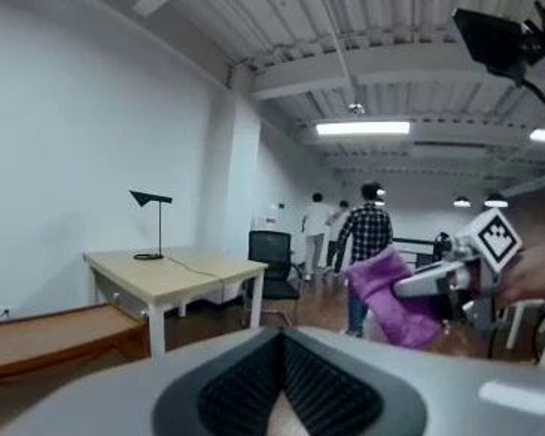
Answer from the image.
cloth (x, y):
(390,301)
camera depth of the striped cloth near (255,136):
can't see any striped cloth
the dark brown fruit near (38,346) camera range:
no dark brown fruit visible
pixel (134,244) camera depth:
1.54 meters
pixel (118,191) depth (from camera):
1.40 meters
